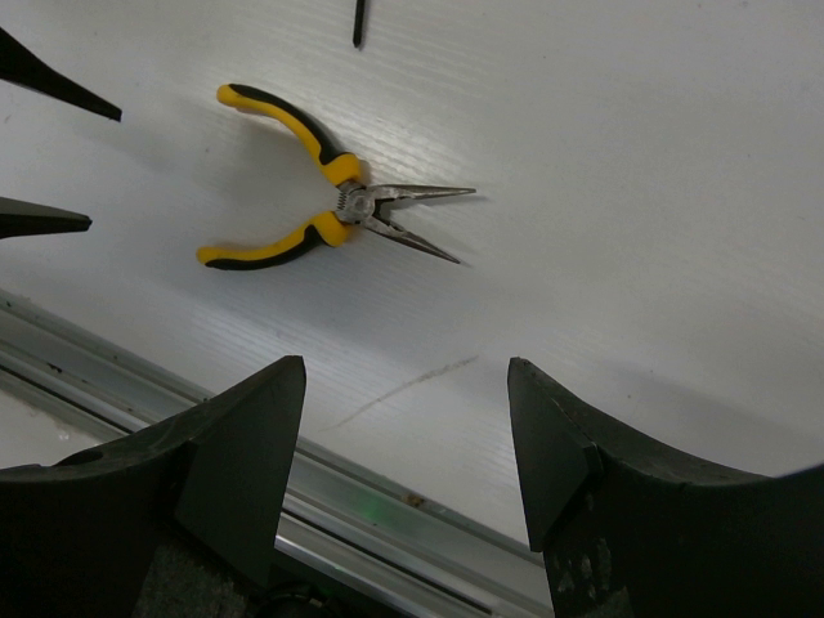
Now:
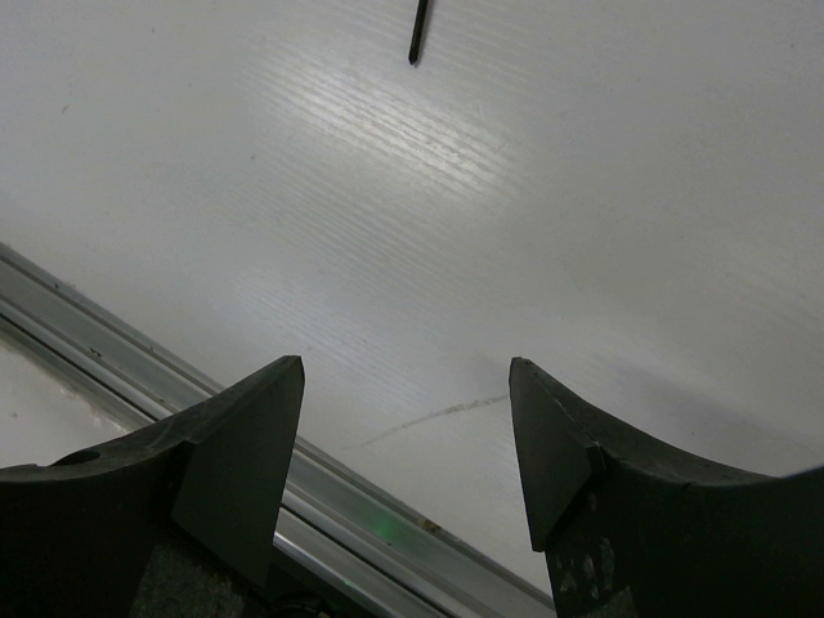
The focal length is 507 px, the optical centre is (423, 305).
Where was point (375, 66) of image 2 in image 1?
[321, 52]
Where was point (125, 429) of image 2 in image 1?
[96, 439]
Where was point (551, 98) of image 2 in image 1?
[490, 68]
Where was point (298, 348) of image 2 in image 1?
[267, 335]
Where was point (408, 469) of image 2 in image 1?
[387, 443]
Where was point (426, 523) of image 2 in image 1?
[410, 498]
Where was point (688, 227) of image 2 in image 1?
[627, 176]
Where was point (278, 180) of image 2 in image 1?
[234, 171]
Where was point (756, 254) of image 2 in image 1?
[691, 195]
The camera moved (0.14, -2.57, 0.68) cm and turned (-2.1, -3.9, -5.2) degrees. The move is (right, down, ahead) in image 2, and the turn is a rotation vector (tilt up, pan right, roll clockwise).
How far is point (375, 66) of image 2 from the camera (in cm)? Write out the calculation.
Same point in image 1: (321, 52)
Lens distortion: small
Corrected for the turn = (321, 52) rotated by (2.1, 3.9, 5.2) degrees = (379, 24)
Shift in y = 24 - 66 = -42 px
Pixels from centre = 24 - 305 = -281 px
Depth = (focal length * move down - pixels from centre * move ahead) / shift = (507 * (-2.57) - (-281) * 0.68) / (-42) = (-1302.99 - (-191.08)) / (-42) = -1111.91 / (-42) = 26.5 cm
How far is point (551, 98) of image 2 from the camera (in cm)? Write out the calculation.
Same point in image 1: (490, 68)
Lens distortion: small
Corrected for the turn = (490, 68) rotated by (2.1, 3.9, 5.2) degrees = (550, 51)
Shift in y = 51 - 98 = -47 px
Pixels from centre = 51 - 305 = -254 px
Depth = (focal length * move down - pixels from centre * move ahead) / shift = (507 * (-2.57) - (-254) * 0.68) / (-47) = (-1302.99 - (-172.72)) / (-47) = -1130.27 / (-47) = 24.0 cm
